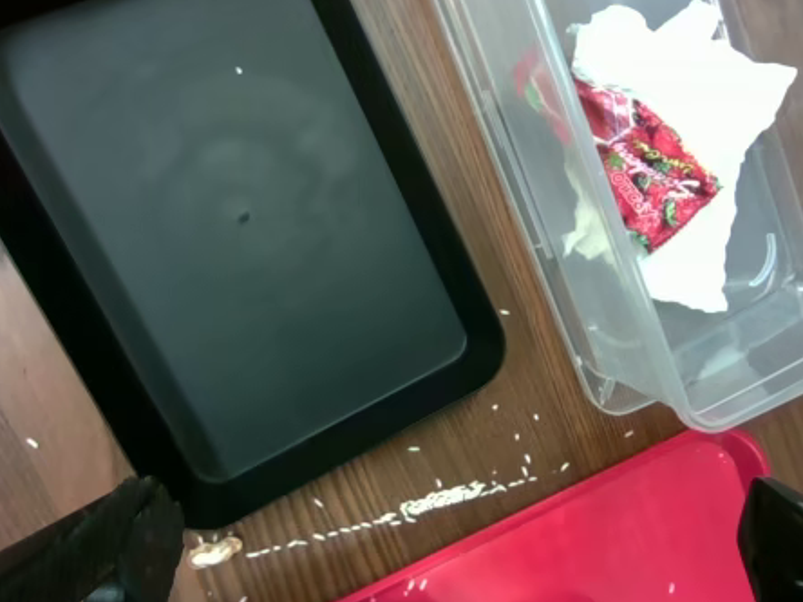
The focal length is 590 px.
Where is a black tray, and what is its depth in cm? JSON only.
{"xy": [203, 188], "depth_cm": 30.5}
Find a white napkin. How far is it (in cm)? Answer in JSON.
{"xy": [715, 93], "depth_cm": 33.8}
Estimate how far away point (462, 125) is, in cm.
34.0
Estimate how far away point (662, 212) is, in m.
0.342
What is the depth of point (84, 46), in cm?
28.8
